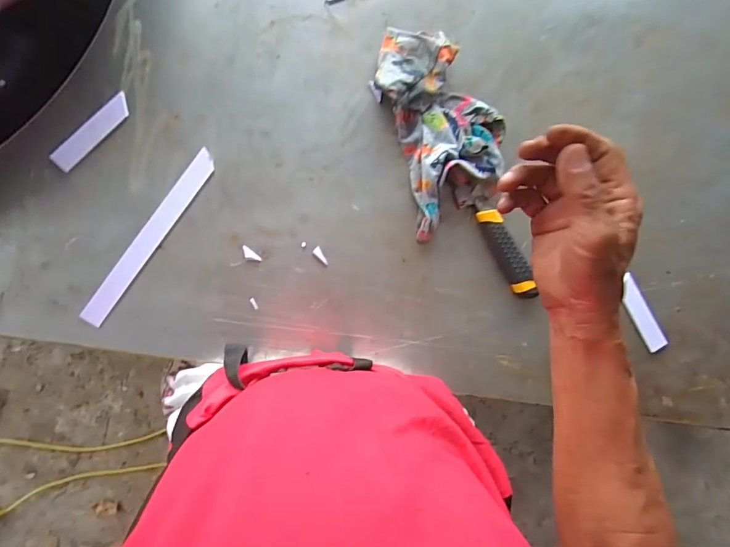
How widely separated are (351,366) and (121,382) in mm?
1109

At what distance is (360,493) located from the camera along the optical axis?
248 mm

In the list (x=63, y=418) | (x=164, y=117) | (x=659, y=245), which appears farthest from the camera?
(x=63, y=418)

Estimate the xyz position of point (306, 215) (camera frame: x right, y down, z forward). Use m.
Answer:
(-0.077, -0.077, 0.566)

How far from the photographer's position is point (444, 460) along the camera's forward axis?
331 mm

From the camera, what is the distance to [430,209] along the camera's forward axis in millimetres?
560

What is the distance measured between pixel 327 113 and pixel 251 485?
46.5cm

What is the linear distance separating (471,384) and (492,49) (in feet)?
1.547

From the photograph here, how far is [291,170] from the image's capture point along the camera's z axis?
0.567m

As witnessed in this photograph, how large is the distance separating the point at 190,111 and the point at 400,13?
312 mm

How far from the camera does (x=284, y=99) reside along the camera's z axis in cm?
56.7

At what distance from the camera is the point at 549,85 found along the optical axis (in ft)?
2.010

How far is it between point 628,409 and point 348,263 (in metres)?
0.354

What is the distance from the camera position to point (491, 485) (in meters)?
0.350

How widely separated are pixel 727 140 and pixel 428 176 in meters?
0.497

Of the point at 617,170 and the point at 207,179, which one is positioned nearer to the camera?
the point at 617,170

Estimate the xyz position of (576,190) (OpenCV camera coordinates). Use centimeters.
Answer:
(14.4, -5.6, 29.3)

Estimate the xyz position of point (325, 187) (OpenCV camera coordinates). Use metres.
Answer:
(-0.053, -0.114, 0.572)

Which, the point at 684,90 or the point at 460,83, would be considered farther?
the point at 684,90

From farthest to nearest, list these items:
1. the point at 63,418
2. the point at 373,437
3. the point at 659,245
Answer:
the point at 63,418
the point at 659,245
the point at 373,437

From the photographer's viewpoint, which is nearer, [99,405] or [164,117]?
[164,117]

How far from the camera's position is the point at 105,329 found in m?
0.529

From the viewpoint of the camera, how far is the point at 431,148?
1.839 ft
